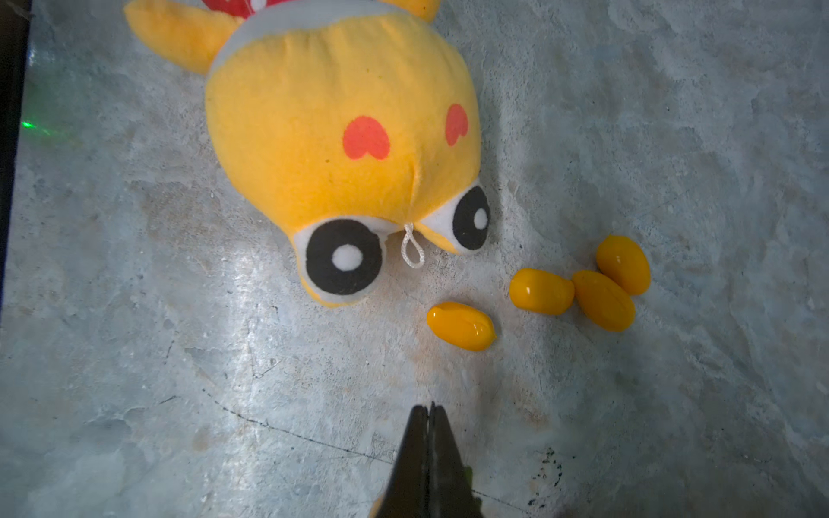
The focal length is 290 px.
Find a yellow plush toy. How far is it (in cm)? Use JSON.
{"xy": [341, 105], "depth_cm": 9.6}
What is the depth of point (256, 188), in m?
0.104
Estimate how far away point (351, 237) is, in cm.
11.1
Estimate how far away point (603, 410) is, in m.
0.179
